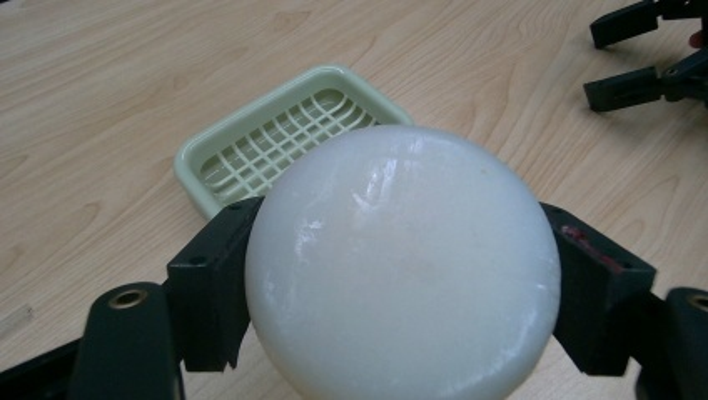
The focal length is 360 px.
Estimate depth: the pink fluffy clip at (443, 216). I can't find the pink fluffy clip in this picture.
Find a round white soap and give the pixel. (401, 267)
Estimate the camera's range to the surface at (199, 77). 26.6 cm
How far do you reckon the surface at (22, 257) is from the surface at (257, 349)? 13.9 cm
